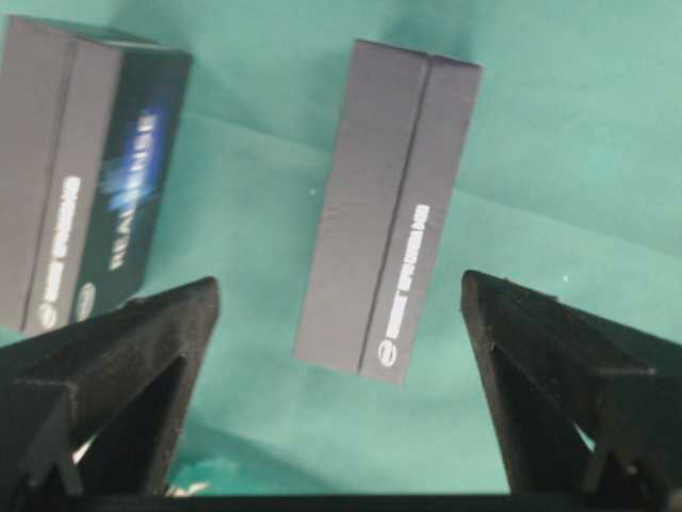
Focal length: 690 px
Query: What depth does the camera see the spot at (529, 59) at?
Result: The camera is 35.0 cm from the spot at (529, 59).
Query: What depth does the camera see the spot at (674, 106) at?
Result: The camera is 34.7 cm from the spot at (674, 106).
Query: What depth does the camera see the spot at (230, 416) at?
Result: The camera is 42.8 cm from the spot at (230, 416).
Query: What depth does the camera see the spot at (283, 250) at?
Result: The camera is 39.4 cm from the spot at (283, 250).
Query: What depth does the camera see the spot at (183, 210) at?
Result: The camera is 39.3 cm from the spot at (183, 210).
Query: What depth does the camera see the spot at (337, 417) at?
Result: The camera is 42.1 cm from the spot at (337, 417).
